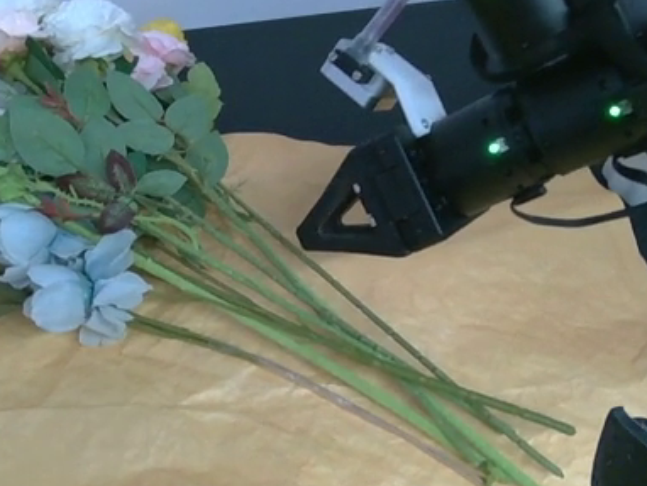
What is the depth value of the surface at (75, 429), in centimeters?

37.0 cm.

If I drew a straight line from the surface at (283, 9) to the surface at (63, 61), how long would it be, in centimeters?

32.1 cm.

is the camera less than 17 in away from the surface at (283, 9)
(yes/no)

No.

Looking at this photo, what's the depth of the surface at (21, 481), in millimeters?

345 mm.

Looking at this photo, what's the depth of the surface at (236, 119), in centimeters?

59.3 cm.

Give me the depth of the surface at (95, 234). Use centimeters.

42.0 cm.

